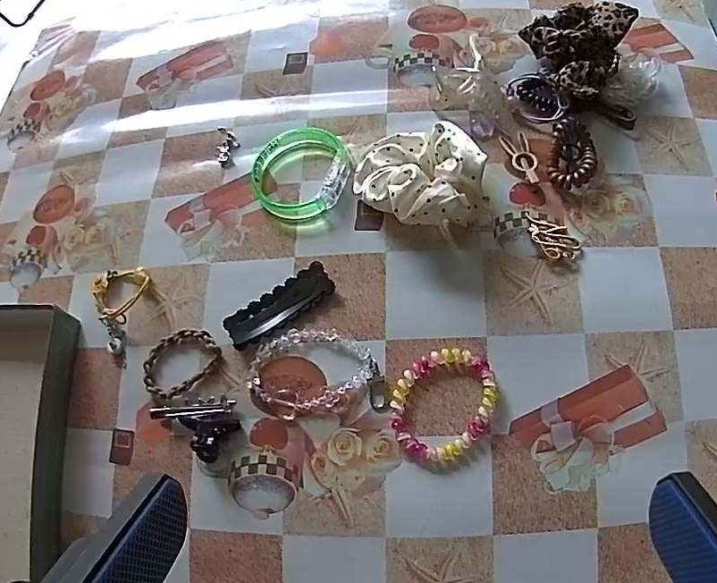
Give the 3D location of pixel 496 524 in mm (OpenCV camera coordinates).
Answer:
(83, 144, 311)

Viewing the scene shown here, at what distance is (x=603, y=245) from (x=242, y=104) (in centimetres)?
32.7

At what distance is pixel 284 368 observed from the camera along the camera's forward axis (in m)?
0.371

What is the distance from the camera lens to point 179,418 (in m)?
0.362

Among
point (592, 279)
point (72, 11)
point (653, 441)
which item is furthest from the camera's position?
point (72, 11)

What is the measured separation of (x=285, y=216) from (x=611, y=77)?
29.2 centimetres

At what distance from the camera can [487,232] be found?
385mm

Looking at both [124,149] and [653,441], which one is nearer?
[653,441]

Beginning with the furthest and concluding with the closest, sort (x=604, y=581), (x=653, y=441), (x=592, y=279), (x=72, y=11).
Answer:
(x=72, y=11), (x=592, y=279), (x=653, y=441), (x=604, y=581)

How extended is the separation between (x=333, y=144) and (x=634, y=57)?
0.931 feet

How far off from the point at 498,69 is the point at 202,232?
0.283 m

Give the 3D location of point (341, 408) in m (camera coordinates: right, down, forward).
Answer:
(-0.011, 0.076, 0.354)

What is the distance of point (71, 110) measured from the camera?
511mm

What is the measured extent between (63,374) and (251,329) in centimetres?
16.2

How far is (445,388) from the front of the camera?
0.349m

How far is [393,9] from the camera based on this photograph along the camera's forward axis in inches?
18.88

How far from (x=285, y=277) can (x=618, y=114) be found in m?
0.298

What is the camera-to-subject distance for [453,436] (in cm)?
33.7

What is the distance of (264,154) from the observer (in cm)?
42.9

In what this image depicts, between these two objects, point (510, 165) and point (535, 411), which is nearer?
point (535, 411)

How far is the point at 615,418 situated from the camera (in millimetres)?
322

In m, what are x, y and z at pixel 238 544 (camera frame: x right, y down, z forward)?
(-0.083, 0.164, 0.330)

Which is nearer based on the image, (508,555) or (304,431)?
(508,555)
